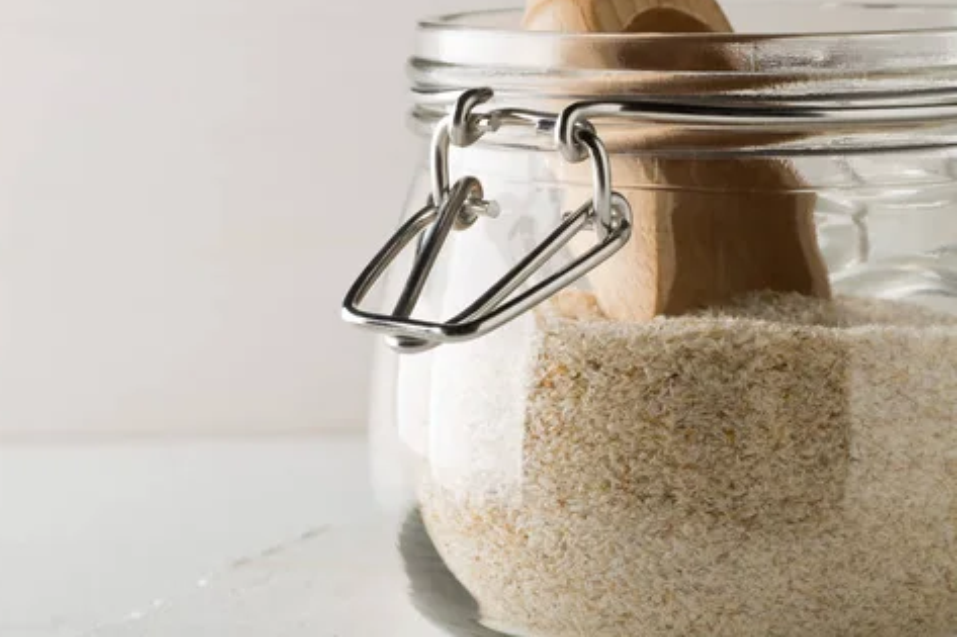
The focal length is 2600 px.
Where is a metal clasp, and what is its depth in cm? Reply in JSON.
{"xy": [466, 215], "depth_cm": 37.5}
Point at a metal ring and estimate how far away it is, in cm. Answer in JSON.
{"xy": [599, 174], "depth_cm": 34.6}
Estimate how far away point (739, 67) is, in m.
0.355
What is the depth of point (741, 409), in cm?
35.0
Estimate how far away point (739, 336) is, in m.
0.352
